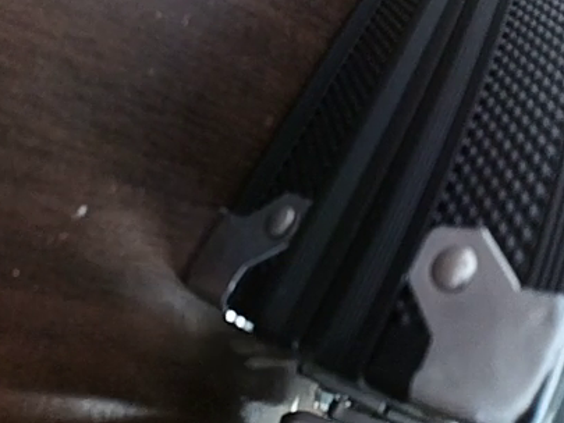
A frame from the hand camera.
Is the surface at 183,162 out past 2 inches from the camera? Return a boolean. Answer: True
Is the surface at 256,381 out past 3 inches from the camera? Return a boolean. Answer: True
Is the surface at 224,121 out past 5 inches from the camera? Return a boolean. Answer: False
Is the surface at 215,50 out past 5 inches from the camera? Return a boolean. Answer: False
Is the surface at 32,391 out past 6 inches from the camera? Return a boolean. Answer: False
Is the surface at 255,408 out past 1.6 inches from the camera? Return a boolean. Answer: True
